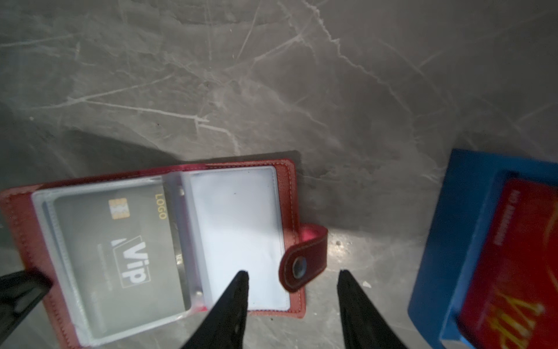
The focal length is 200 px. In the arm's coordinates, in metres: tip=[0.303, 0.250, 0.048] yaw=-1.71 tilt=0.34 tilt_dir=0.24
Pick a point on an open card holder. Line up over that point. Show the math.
Open card holder: at (235, 235)
Spot straight below the gripper: (288, 281)
Gap right in the picture: about -0.040 m
Gap up in the picture: about 0.004 m
Picture right, in the arm's axes = (cos(yaw), sin(yaw)) = (cos(-1.71), sin(-1.71)) = (-0.139, -0.990)
Picture up, in the arm's axes = (-sin(yaw), cos(yaw)) = (0.990, -0.139)
Move = gap right * picture right + gap up * picture up = -0.040 * (-0.139, -0.990) + 0.004 * (0.990, -0.139) = (0.010, 0.039) m
Target = tip + move = (0.303, 0.250) + (0.010, 0.039) = (0.313, 0.289) m
Length of the move = sqrt(0.010^2 + 0.039^2) = 0.040 m
Lined up before the move (within 0.02 m)? 0.040 >= 0.02, so no
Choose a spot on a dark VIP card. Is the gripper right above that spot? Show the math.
Dark VIP card: at (120, 250)
Spot straight below the gripper: (288, 281)
Gap right in the picture: about -0.098 m
Gap up in the picture: about 0.005 m
Picture right, in the arm's axes = (cos(yaw), sin(yaw)) = (cos(-1.71), sin(-1.71)) = (-0.139, -0.990)
Picture up, in the arm's axes = (-sin(yaw), cos(yaw)) = (0.990, -0.139)
Move = gap right * picture right + gap up * picture up = -0.098 * (-0.139, -0.990) + 0.005 * (0.990, -0.139) = (0.019, 0.096) m
Target = tip + move = (0.303, 0.250) + (0.019, 0.096) = (0.322, 0.346) m
Length of the move = sqrt(0.019^2 + 0.096^2) = 0.098 m
Lined up (within 0.02 m)? 0.098 >= 0.02, so no
